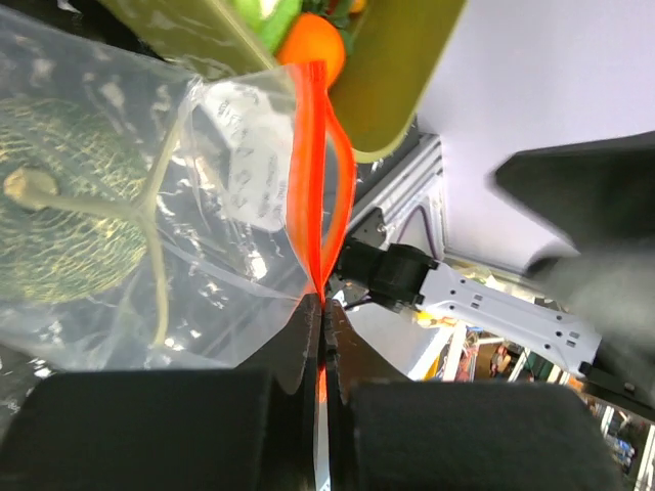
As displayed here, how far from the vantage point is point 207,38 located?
231mm

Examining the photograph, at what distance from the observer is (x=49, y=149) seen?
0.977ft

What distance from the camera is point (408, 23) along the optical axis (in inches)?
15.36

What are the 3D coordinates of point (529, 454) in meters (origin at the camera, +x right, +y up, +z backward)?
(0.016, -0.016, -0.031)

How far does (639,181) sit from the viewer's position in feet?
0.431

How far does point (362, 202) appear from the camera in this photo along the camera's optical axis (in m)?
0.625

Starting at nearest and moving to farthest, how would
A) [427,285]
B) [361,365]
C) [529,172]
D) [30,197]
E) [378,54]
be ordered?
[361,365] → [529,172] → [30,197] → [378,54] → [427,285]

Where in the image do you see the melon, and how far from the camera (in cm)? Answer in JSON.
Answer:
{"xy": [62, 220], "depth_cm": 31.3}

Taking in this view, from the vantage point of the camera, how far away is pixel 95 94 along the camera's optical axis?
12.15 inches

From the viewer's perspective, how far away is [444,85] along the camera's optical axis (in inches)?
26.71

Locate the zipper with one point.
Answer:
[319, 205]

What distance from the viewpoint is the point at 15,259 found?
300mm

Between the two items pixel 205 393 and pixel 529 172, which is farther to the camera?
pixel 529 172

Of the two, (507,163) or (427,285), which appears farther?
(427,285)

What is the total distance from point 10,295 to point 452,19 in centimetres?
44.0

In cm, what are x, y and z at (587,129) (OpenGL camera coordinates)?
(38.0, 17.6, -58.0)

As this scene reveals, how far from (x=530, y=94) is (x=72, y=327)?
66.1cm

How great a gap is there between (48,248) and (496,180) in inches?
12.95

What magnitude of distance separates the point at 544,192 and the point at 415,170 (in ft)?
1.952
